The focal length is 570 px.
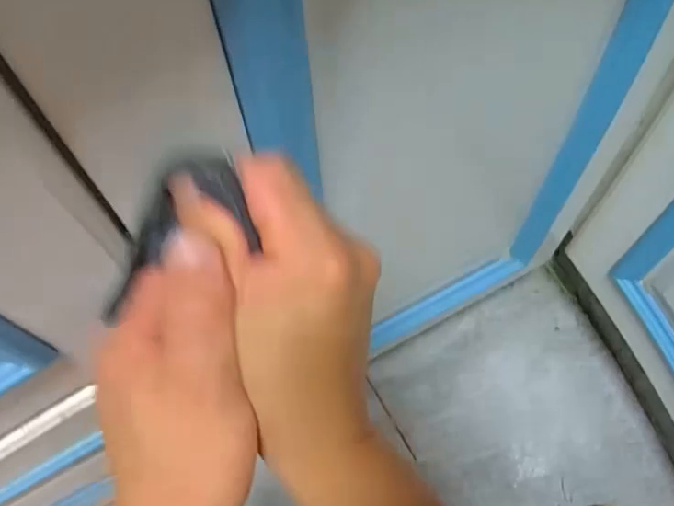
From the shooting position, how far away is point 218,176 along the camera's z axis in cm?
19.6

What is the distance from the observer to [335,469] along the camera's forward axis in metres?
0.197

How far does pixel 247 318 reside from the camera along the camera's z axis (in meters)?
0.194

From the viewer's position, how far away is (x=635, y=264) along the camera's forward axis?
0.551 m

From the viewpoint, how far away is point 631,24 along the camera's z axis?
29.4 cm

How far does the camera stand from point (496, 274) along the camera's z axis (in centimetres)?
57.9

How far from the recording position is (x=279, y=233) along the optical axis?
195mm

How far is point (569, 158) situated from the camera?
0.420 m

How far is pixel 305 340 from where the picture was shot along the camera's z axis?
0.194 metres
